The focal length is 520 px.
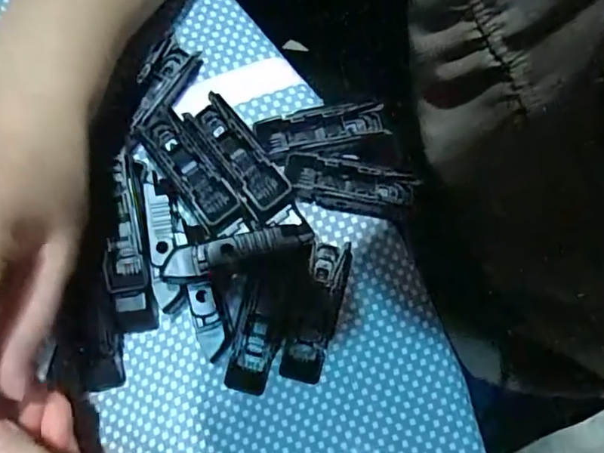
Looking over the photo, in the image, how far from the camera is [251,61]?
0.907 ft

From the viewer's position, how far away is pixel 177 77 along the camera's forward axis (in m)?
0.261

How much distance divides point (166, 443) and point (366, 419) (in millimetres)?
95

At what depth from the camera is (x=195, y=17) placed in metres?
0.278

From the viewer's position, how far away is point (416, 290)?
25.6 cm

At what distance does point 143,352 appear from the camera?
250 mm

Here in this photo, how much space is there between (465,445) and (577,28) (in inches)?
7.48

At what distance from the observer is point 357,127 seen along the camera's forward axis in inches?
10.65

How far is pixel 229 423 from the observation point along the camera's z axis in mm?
246

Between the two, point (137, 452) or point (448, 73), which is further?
point (448, 73)

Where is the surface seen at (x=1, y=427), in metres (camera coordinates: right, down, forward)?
(-0.109, 0.073, 0.182)

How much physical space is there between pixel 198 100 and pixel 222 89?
0.047 feet

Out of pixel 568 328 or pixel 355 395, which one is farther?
pixel 568 328

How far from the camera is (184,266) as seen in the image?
21.5cm

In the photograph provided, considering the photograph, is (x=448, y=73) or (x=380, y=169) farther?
(x=448, y=73)

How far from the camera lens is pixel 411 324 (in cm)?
25.3

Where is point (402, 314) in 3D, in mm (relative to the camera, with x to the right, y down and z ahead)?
(48, 42, 254)

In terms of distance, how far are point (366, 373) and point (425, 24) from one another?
0.582ft

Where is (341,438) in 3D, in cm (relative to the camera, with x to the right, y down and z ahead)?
(1.8, 9.9, 24.5)

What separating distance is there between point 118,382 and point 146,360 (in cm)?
1.7
